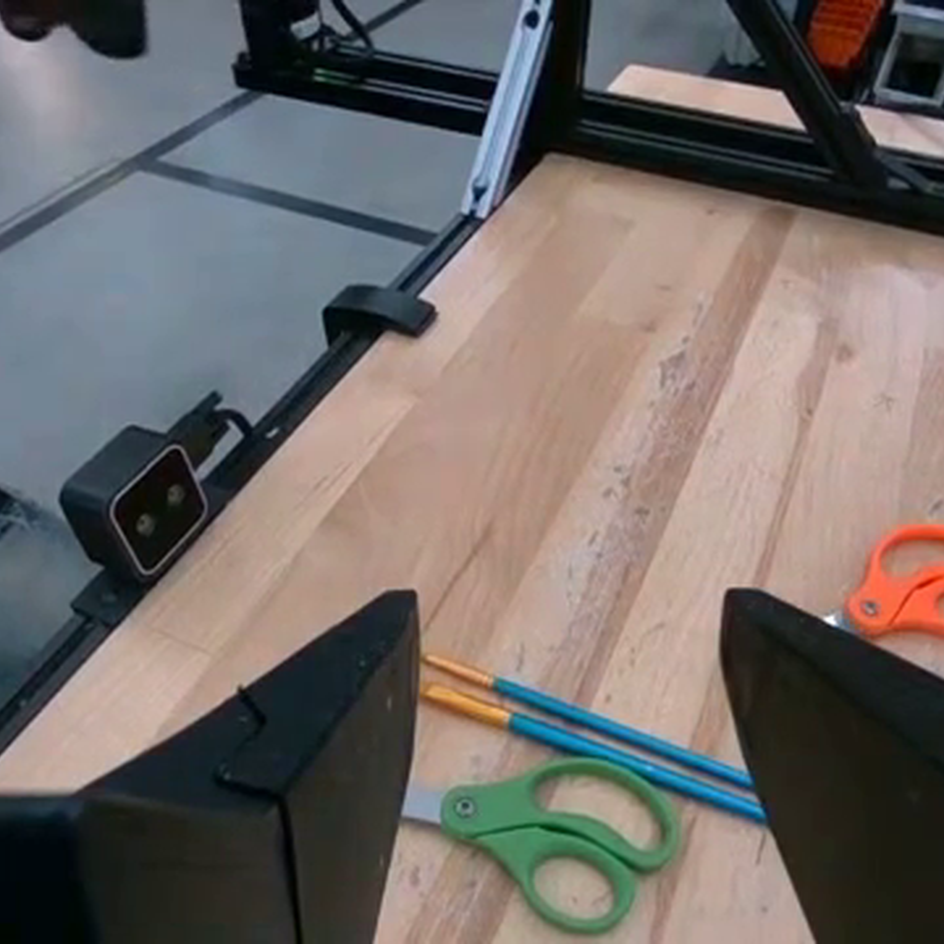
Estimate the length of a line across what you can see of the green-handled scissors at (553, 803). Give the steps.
Real span ≈ 4.7 cm
Edges: (506, 868), (587, 759)
Span in the image = √((587 − 506)² + (868 − 759)²) = 136 px
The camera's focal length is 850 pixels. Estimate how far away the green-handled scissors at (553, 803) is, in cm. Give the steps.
Distance from the camera = focal length × real span ÷ span in the image = 850 × 4.7 ÷ 136 = 29.4 cm
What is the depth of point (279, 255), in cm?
205.3
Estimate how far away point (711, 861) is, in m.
0.28
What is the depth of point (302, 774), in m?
0.06
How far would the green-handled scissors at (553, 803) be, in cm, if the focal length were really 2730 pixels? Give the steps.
Distance from the camera = focal length × real span ÷ span in the image = 2730 × 4.7 ÷ 136 = 94.3 cm
